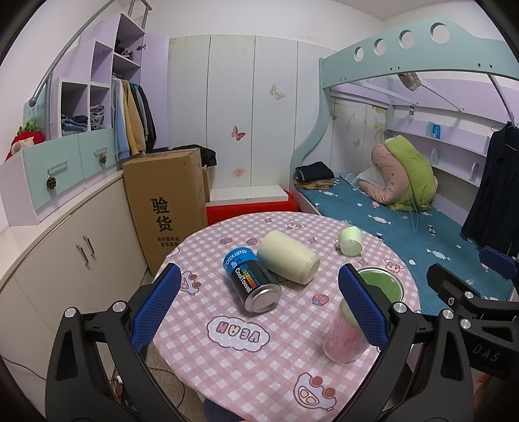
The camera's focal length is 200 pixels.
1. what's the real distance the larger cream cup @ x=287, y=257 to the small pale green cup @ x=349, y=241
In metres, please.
approx. 0.167 metres
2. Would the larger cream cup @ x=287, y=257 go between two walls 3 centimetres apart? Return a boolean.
false
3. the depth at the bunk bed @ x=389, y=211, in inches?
approx. 50.1 inches
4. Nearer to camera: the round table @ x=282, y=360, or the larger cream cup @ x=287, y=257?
the round table
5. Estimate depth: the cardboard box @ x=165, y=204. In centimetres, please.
approx. 105.7 centimetres
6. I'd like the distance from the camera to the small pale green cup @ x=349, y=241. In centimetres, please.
approx. 41.0 centimetres
